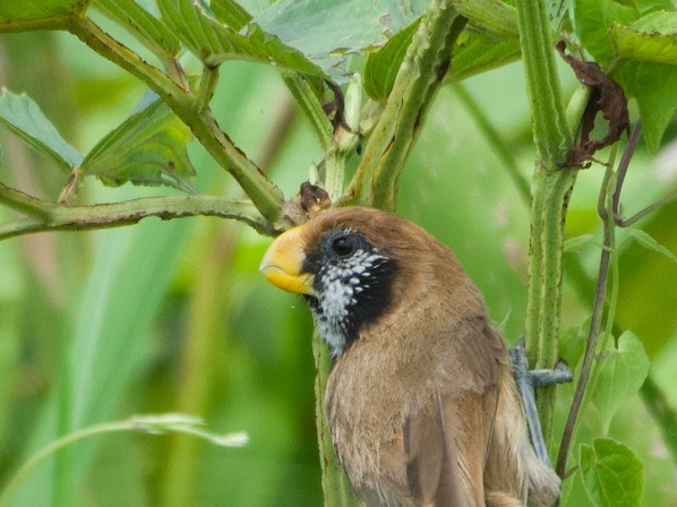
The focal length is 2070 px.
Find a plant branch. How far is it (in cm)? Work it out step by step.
Pixel: (190, 118)
Edges: (82, 17), (283, 205)
Size in the image = sqrt((283 - 82)^2 + (205 - 17)^2) = 275 px
Physical size ≈ 7.6 cm
Depth = focal length * physical size / size in the image = 2070 * 7.6 / 275 = 57.2 cm
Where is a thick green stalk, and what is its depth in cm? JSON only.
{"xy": [537, 93], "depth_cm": 54.9}
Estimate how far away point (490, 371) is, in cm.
76.5
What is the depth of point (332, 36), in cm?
57.3
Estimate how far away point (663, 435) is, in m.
0.813
